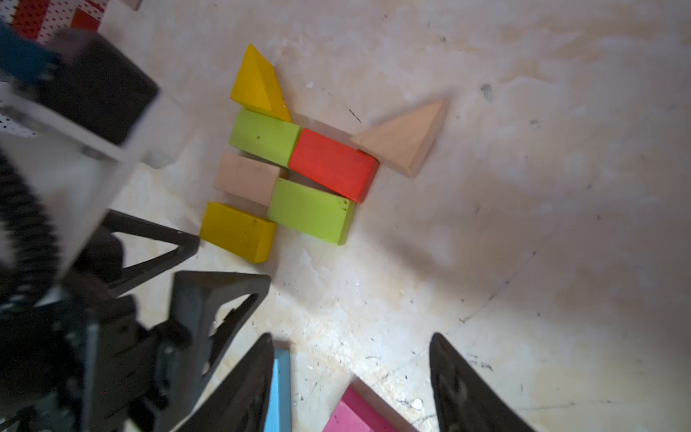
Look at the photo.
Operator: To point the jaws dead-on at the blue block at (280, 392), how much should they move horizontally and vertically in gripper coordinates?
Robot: 4.7 cm left and 9.2 cm down
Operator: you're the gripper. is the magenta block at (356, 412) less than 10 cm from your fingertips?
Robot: Yes
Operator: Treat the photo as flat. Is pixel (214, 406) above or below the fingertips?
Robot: Below
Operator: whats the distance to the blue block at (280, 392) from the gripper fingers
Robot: Around 10.9 cm
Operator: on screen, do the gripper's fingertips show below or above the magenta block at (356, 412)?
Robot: Above
